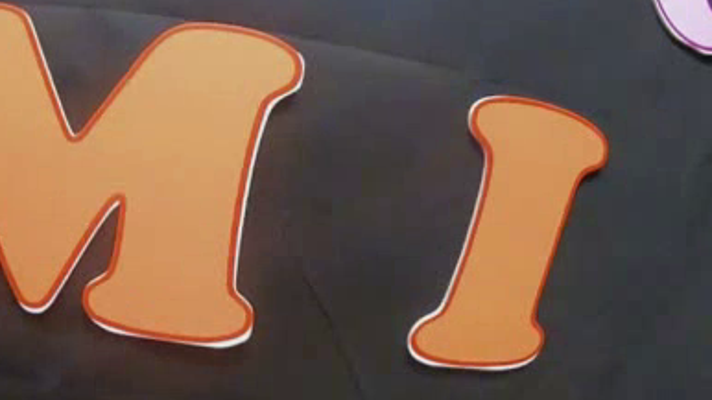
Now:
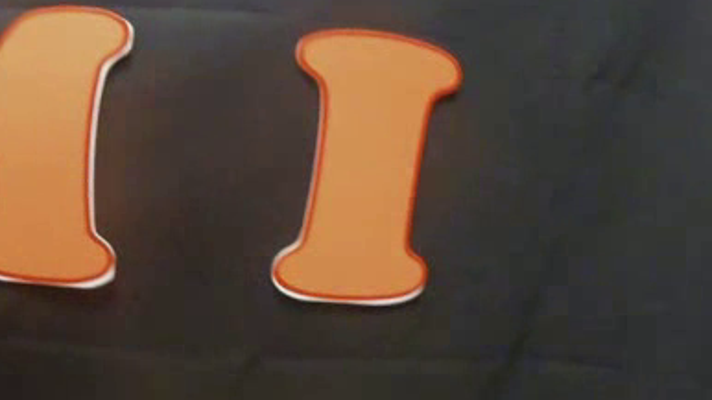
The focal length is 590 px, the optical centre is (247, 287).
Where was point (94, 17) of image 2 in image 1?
[262, 44]
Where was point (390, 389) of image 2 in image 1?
out of view
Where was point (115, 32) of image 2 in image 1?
[285, 65]
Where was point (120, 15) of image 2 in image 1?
[290, 46]
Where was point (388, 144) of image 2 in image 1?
[532, 216]
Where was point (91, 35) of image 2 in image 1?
[256, 65]
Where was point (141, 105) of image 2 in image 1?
[291, 151]
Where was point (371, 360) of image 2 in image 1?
out of view
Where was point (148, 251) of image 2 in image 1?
[282, 310]
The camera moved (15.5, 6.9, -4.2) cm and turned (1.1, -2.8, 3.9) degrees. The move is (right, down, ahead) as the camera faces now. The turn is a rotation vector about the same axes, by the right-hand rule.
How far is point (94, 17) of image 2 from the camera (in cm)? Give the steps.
In image 1: (262, 44)
Lens distortion: too large to triangulate
Depth by eye ≈ 48.4 cm
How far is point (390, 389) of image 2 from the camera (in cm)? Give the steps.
In image 1: out of view, so can't triangulate
Depth by eye ≈ 63.9 cm
